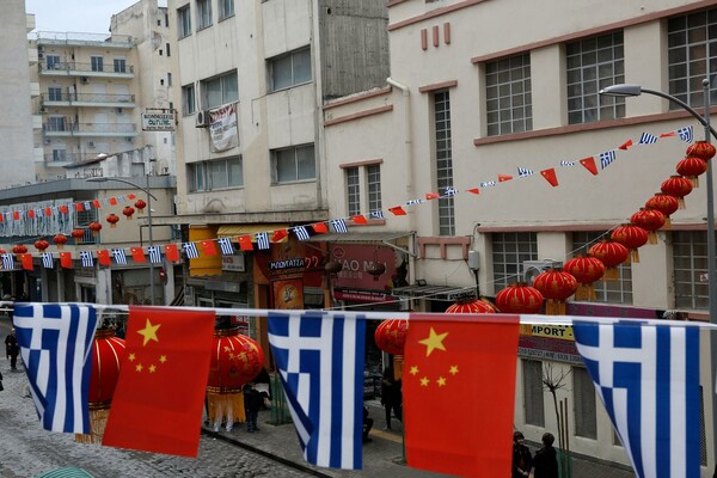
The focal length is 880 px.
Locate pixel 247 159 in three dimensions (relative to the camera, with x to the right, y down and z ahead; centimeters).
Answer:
(-387, -278, 3091)

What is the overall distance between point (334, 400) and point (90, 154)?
67372 millimetres

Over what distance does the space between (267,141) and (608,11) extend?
14550mm

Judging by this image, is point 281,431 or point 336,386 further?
point 281,431

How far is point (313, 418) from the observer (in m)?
8.32

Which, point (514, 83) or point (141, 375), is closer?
point (141, 375)

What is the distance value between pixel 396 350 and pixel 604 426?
687cm

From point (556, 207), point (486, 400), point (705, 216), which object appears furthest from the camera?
point (556, 207)

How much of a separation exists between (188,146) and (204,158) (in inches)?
64.5

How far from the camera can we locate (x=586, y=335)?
7109 mm

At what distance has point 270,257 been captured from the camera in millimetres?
29641

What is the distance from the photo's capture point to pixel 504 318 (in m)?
7.27

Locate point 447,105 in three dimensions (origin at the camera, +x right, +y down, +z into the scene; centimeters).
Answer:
(228, -341, 2256)

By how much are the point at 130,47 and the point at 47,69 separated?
6.83m

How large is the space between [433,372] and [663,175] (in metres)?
11.1

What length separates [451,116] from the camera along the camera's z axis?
2214 centimetres

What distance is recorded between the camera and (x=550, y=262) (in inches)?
755

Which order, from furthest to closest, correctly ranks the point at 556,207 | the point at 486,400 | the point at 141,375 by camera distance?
the point at 556,207
the point at 141,375
the point at 486,400

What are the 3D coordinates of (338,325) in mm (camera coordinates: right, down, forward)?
(-185, 811, 8258)

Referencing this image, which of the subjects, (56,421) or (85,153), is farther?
(85,153)

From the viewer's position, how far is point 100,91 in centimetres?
7138

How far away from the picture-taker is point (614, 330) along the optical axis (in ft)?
23.0

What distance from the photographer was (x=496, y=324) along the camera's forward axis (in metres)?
7.37
